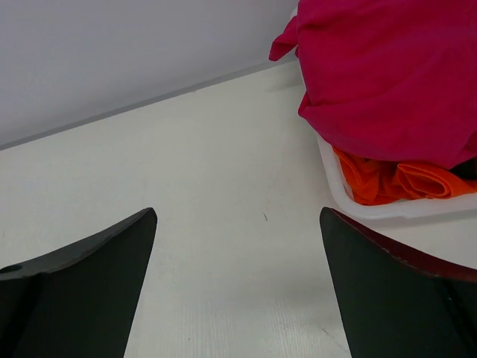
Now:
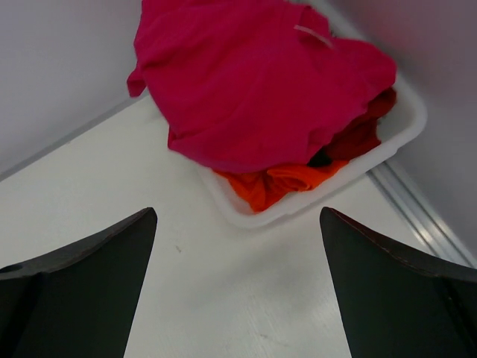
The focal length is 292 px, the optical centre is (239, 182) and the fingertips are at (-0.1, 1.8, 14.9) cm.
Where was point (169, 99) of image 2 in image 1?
[318, 64]
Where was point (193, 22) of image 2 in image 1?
out of view
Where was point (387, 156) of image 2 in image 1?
out of view
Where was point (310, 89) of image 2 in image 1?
out of view
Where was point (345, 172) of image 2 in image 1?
out of view
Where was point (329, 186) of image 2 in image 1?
[468, 202]
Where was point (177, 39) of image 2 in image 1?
[347, 4]
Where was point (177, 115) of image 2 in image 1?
[320, 81]
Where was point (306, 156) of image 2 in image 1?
[454, 161]
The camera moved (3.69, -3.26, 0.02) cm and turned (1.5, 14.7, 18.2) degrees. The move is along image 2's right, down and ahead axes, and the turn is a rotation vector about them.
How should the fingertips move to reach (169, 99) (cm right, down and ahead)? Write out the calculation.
In image 1: (318, 64)
Lens distortion: small
Without the rotation = (318, 64) rotated by (-1.5, -14.7, -18.2) degrees = (204, 68)
Shift in x = 204 - 169 = 35 px
Pixels from centre = 204 - 239 = -35 px
Depth = (focal length × move right - pixels from centre × move ahead) / shift = (292 × 3.69 - (-35) × 0.02) / 35 = (1077.48 - (-0.7)) / 35 = 1078.18 / 35 = 30.8 cm
Right of the camera = (x - centre x) × depth / focal length = (169 - 239) × 30.8 / 292 = -7.4 cm
Down from the camera = (y - centre y) × depth / focal length = (99 - 182) × 30.8 / 292 = -8.8 cm
From the fingertips = (right, down, depth) - fingertips = (-7.4, -8.8, 30.8) - (-0.1, 1.8, 14.9) = (-7.3, -10.6, 15.9) cm
Would closing now pinch that exact spot? no
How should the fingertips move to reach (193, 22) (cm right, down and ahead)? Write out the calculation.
In image 1: out of view, so can't triangulate
Estimated depth ≈ 30.0 cm
Right of the camera ≈ -4.8 cm
Down from the camera ≈ -16.6 cm
From the fingertips = (right, down, depth) - fingertips = (-4.8, -16.6, 30.0) - (-0.1, 1.8, 14.9) = (-4.7, -18.4, 15.1) cm
Would closing now pinch that exact spot? no
